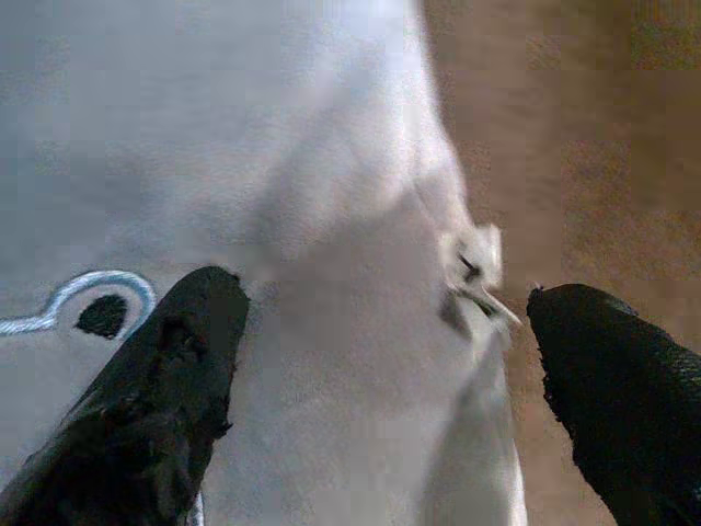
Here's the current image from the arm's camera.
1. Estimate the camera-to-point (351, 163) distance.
10.9 centimeters.
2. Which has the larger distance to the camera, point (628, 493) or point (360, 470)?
Point (360, 470).
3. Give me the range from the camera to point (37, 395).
8.5 centimeters.
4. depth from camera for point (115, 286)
9.4 centimeters.
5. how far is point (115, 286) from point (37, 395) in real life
2.4 centimeters.
